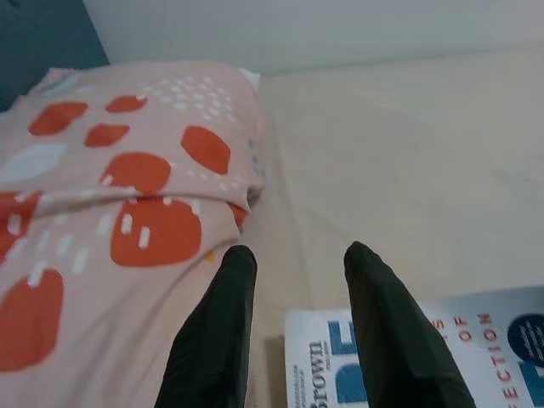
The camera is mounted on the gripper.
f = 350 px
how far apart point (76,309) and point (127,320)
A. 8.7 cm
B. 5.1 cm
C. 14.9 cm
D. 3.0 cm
D. 3.0 cm
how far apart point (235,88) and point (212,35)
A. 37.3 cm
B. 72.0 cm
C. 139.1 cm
A. 37.3 cm
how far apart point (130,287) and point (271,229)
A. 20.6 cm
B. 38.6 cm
A. 20.6 cm
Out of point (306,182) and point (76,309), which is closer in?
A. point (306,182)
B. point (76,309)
B. point (76,309)
